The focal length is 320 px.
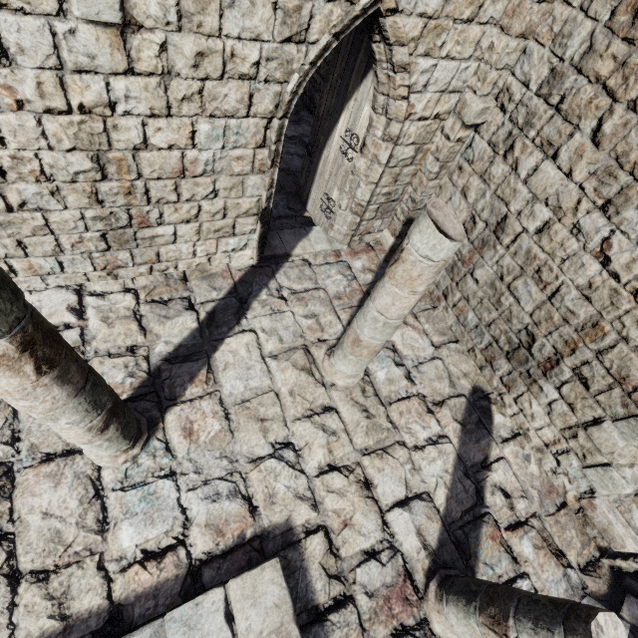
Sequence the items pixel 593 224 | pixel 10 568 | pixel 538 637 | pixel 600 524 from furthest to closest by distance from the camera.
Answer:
pixel 600 524 > pixel 593 224 > pixel 10 568 > pixel 538 637

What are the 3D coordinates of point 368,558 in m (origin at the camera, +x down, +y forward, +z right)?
(3.16, 4.20, 0.65)

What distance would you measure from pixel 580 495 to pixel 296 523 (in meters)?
4.55

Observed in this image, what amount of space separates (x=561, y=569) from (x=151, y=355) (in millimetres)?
6984

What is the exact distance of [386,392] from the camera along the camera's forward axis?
559cm

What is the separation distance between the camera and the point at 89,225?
463cm

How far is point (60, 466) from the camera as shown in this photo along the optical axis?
3.99 meters

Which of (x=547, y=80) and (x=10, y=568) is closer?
(x=10, y=568)

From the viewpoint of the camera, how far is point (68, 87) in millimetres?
3305

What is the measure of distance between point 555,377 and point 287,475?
440cm

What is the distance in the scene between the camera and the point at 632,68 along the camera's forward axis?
3617mm

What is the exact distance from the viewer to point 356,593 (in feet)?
13.0

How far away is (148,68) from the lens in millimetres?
3436

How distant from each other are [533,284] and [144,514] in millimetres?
6344

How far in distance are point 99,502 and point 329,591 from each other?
3013 mm

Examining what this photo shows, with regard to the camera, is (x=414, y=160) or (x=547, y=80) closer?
(x=547, y=80)

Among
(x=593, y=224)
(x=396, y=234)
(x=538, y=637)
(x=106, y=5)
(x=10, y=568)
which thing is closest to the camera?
(x=538, y=637)

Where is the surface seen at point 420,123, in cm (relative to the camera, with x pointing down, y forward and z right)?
(-325, 529, 168)

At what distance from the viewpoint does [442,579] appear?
13.5 feet

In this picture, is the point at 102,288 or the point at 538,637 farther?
the point at 102,288

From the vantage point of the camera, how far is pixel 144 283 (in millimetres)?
5738

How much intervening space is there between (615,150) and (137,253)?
687 centimetres

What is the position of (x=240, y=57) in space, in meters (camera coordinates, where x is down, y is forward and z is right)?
(-3.01, 3.67, -0.90)
